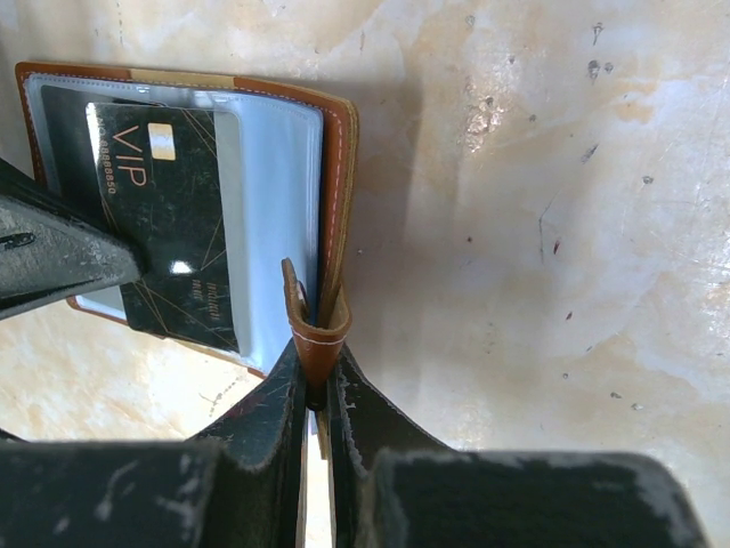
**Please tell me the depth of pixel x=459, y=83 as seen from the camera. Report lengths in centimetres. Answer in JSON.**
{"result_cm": 12.0}

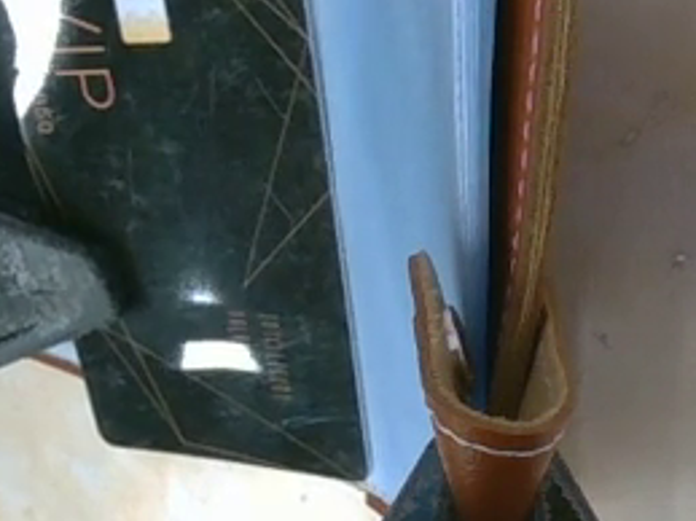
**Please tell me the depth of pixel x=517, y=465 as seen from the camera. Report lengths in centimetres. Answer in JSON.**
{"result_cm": 11.5}

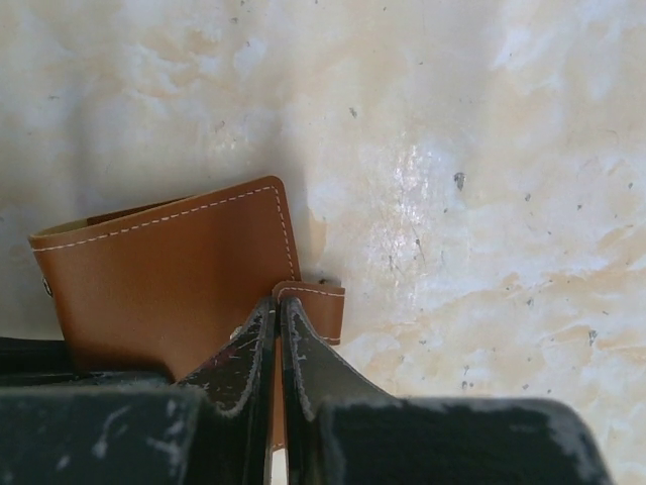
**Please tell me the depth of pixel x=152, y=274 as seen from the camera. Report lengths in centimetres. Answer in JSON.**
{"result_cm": 13.6}

